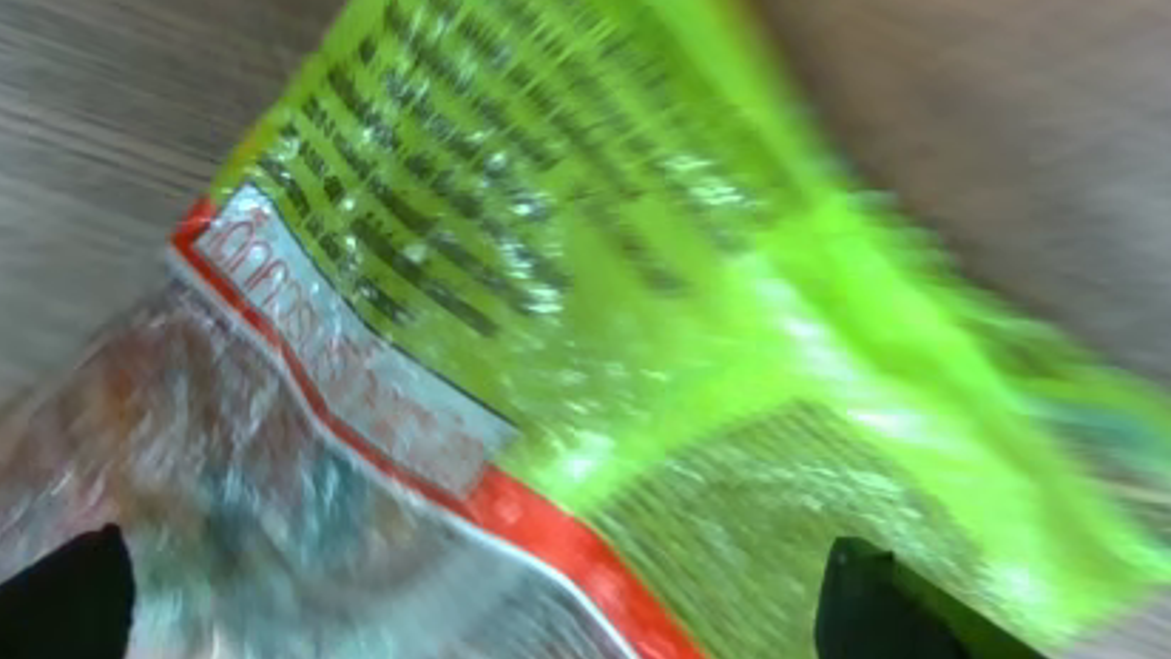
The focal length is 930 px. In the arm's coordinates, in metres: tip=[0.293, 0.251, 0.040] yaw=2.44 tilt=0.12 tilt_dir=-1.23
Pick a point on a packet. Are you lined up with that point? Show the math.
Packet: pixel (549, 359)
Spot straight below the gripper: (504, 391)
Gap right in the picture ≈ 0.006 m
Gap up in the picture ≈ 0.007 m
Picture right, in the arm's axes = (cos(yaw), sin(yaw)) = (cos(2.44), sin(2.44)) = (-0.764, 0.645)
Picture up, in the arm's axes = (-sin(yaw), cos(yaw)) = (-0.645, -0.764)
Move = gap right × picture right + gap up × picture up = 0.006 × (-0.764, 0.645) + 0.007 × (-0.645, -0.764) = (-0.009, -0.001) m
New position = tip + move = (0.293, 0.251) + (-0.009, -0.001) = (0.284, 0.250) m
Distance to move = √((-0.009)² + (-0.001)²) = 0.009 m
Lined up (within 0.02 m)? 0.009 < 0.02, so yes
